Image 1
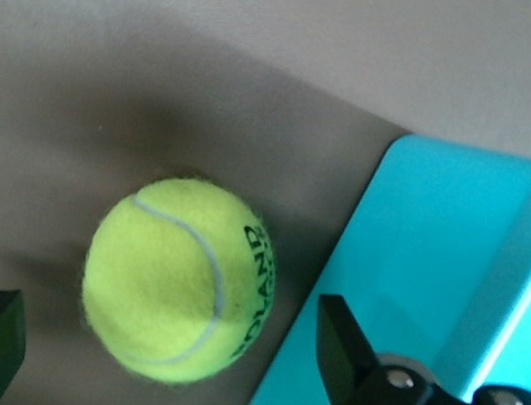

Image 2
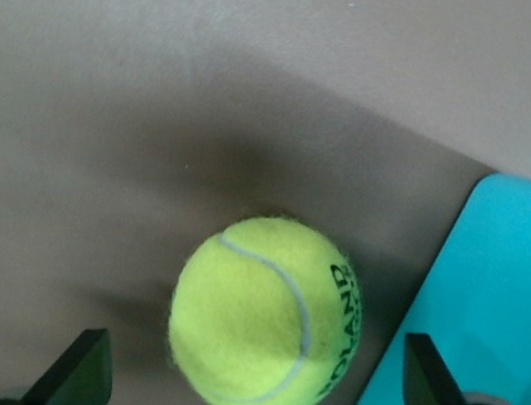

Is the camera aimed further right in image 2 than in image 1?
No.
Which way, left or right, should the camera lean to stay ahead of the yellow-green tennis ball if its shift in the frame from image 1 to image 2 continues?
Right.
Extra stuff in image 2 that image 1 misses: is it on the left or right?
Left.
